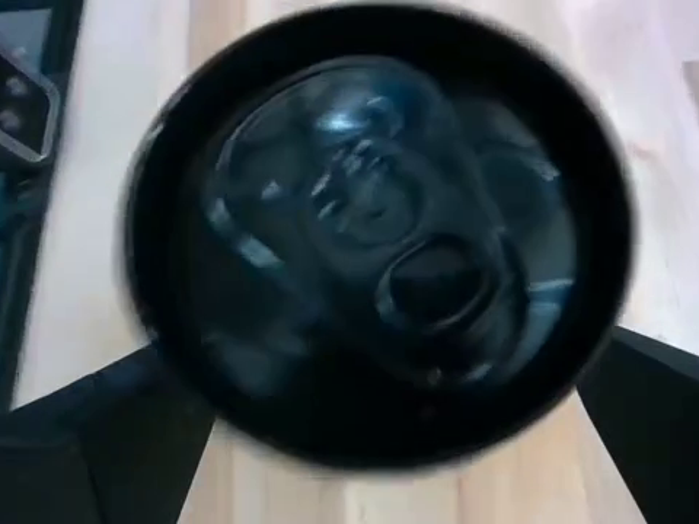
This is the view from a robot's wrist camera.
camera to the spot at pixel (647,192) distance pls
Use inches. The spot at pixel (647,192) sits about 8.2 inches away.
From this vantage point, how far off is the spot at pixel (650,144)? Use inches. Maybe 8.5 inches.
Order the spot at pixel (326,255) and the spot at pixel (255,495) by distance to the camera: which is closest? The spot at pixel (326,255).
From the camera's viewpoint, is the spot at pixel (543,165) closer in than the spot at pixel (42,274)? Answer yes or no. Yes
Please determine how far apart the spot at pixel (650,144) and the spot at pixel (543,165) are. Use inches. Around 7.3 inches, point to point.
